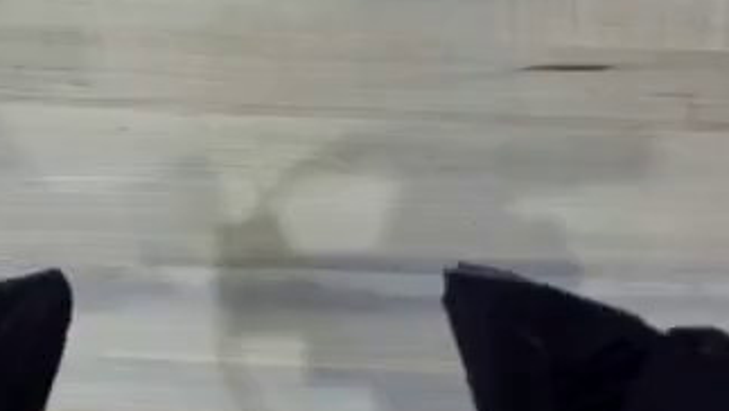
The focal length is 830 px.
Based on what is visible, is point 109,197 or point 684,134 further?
point 684,134

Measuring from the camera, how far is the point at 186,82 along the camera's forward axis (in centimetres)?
46.8

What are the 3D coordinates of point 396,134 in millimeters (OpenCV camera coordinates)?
(17, -41, 483)

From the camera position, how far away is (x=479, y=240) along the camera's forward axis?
49.0 cm

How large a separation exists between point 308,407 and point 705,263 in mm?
243

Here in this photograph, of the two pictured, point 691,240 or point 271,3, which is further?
point 691,240

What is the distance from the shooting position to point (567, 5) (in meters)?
0.492

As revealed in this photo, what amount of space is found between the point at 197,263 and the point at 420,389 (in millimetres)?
150

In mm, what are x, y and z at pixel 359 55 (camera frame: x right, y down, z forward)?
(-4, -86, 479)

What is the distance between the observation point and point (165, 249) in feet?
1.539

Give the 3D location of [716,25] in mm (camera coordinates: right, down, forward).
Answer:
(197, -101, 502)

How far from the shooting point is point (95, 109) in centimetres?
46.3

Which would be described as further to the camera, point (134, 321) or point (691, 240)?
point (691, 240)

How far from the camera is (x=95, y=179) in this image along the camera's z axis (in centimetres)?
46.4

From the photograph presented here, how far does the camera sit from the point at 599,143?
0.496m

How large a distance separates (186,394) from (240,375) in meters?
0.034

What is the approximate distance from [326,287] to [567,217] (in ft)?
0.473

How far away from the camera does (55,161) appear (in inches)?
18.14

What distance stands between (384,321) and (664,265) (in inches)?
6.44

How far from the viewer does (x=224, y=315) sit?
0.474 m

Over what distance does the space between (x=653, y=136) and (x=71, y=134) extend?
1.096 ft
